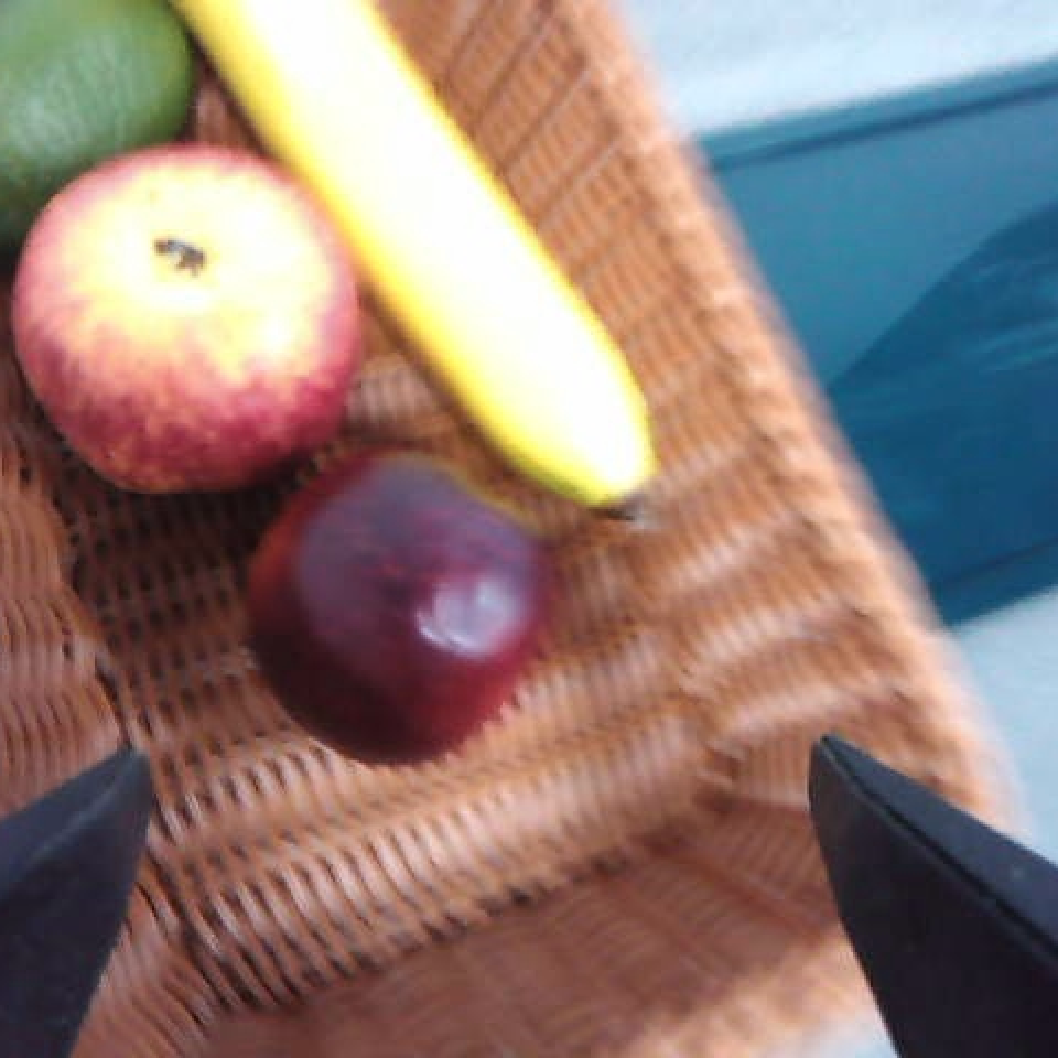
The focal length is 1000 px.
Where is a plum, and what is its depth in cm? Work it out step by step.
Position in the image: (397, 602)
Endpoints: (271, 526), (513, 696)
Size in the image = sqrt((513 - 271)**2 + (696 - 526)**2) = 296 px
Physical size ~ 5.9 cm
Distance from the camera = focal length * physical size / size in the image = 1000 * 5.9 / 296 = 19.9 cm
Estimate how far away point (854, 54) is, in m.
0.338
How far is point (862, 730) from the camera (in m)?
0.210
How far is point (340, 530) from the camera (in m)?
0.189
